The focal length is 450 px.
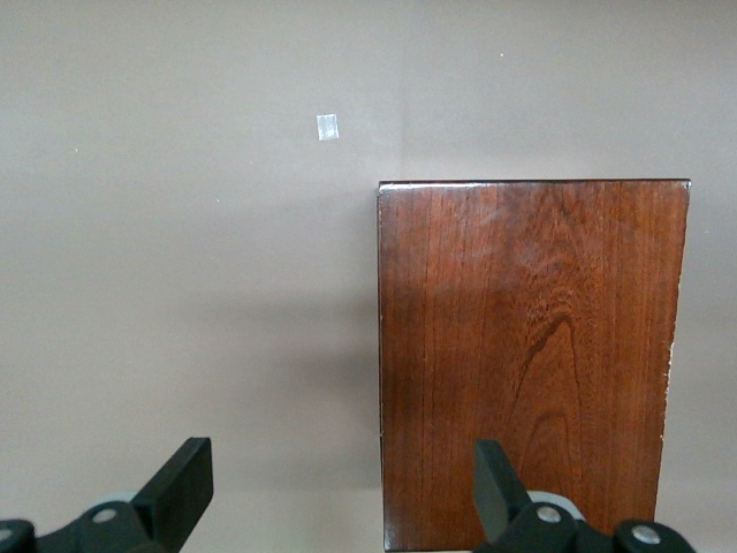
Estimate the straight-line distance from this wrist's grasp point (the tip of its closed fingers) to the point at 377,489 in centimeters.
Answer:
53.3

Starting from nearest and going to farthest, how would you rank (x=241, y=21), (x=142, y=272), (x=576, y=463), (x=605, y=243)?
1. (x=605, y=243)
2. (x=576, y=463)
3. (x=241, y=21)
4. (x=142, y=272)

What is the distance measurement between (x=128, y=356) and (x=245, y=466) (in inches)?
8.80

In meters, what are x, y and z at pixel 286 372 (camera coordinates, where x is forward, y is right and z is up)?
(0.611, -0.118, -0.125)

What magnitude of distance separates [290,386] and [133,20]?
498 mm

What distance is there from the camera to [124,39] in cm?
53.6

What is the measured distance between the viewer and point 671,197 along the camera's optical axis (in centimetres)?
36.8

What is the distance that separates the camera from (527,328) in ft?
1.26

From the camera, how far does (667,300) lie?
1.248ft

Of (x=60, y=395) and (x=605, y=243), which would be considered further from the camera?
(x=60, y=395)

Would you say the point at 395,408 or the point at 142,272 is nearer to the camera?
the point at 395,408

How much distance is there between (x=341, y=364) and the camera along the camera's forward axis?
0.61 meters

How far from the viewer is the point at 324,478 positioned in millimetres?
638

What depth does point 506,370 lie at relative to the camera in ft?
1.28

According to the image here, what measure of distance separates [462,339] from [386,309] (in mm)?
71

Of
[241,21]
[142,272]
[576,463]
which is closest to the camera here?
[576,463]

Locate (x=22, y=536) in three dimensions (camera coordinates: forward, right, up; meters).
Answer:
(0.100, -0.079, -0.057)

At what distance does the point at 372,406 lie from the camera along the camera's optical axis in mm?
619

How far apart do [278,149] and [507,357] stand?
0.37 meters

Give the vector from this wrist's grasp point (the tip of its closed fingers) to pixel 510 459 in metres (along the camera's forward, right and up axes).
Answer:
(0.242, 0.137, -0.100)

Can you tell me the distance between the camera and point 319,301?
1.949 feet

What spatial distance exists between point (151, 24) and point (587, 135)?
0.55 meters

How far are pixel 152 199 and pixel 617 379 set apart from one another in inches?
22.18

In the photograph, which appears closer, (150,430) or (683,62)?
(683,62)

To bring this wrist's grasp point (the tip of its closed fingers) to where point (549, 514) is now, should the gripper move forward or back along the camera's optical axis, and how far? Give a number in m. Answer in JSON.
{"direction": "back", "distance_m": 0.061}

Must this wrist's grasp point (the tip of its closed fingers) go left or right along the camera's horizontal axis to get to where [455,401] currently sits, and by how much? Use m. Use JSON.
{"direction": "right", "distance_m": 0.084}

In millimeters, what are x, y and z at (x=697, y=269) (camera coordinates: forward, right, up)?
(589, 433, 17)
